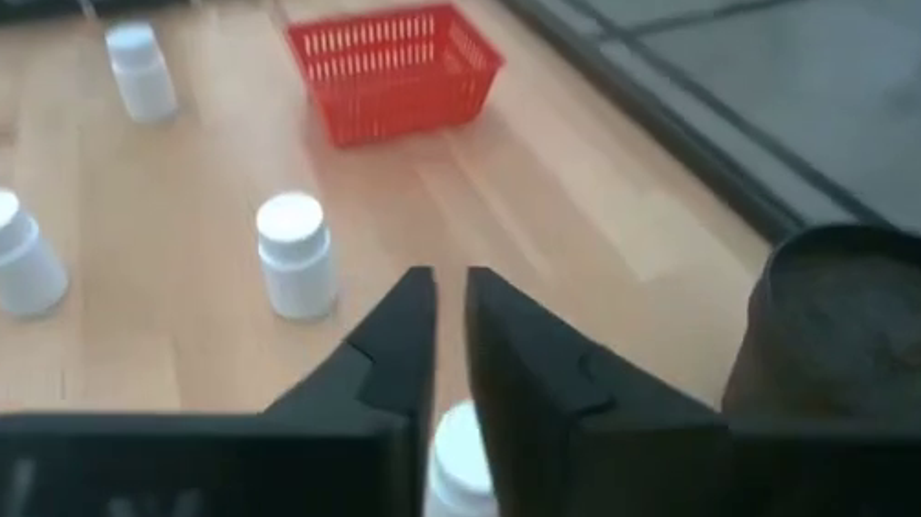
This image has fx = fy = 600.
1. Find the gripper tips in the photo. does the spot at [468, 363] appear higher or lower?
lower
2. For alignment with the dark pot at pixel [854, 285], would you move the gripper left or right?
right
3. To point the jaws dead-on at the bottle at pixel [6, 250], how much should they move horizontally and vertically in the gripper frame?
left by 22.1 cm, down by 8.2 cm
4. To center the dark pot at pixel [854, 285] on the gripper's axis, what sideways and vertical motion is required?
right by 20.0 cm, down by 7.3 cm
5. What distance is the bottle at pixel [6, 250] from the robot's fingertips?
approx. 30.8 cm
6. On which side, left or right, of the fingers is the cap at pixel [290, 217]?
left
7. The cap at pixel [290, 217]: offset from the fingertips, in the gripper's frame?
left by 6.4 cm, down by 6.4 cm, forward by 20.4 cm
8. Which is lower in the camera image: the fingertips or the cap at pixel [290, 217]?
the fingertips
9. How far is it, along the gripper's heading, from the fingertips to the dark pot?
approx. 14.3 cm
